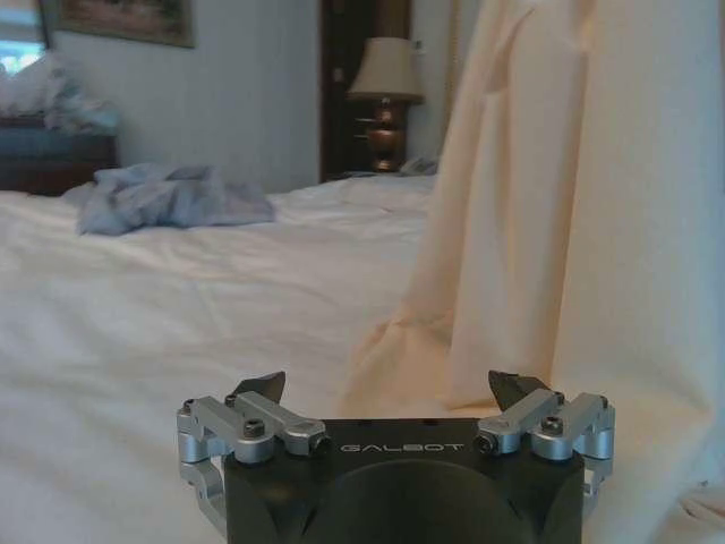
### Does point 339,119 lie farther from the camera than point 33,490? Return a boolean.
True

### Depth of point 407,130 from the viewer? Reply in plain English.
That's 2.75 m.

### What's the depth to point 60,419? Reply in plain English.
Its depth is about 0.29 m.

